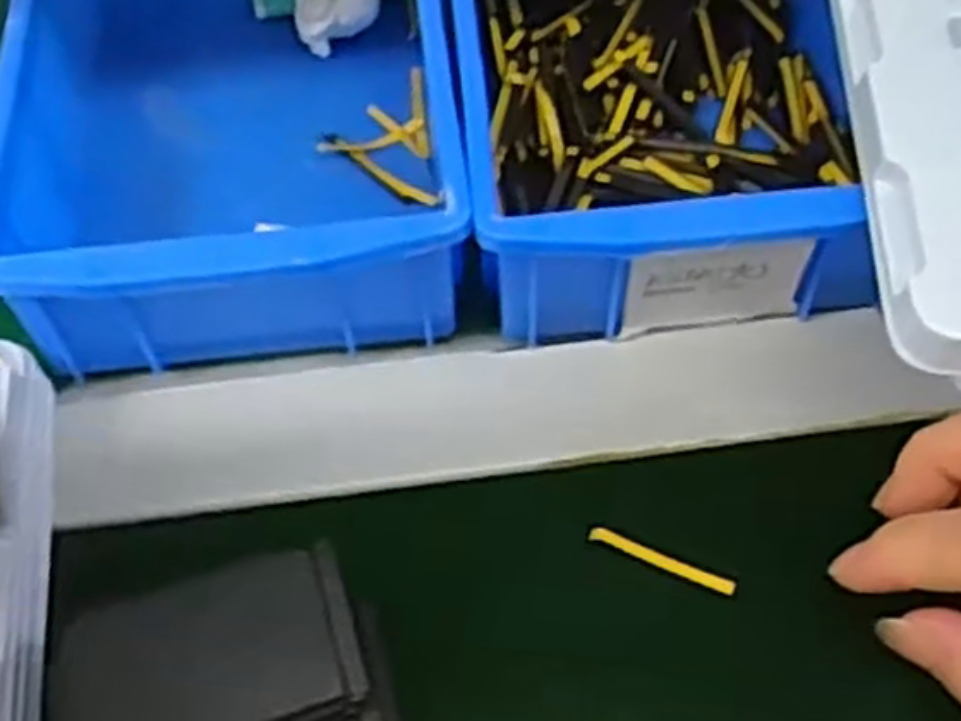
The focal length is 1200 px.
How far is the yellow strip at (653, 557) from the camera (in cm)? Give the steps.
Edge pixels: (589, 531), (736, 592)
Physical size ≈ 4.2 cm
Size in pixels = sqrt((736 - 589)^2 + (592 - 531)^2) = 159 px
Depth = focal length * physical size / size in pixels = 1200 * 4.2 / 159 = 31.7 cm
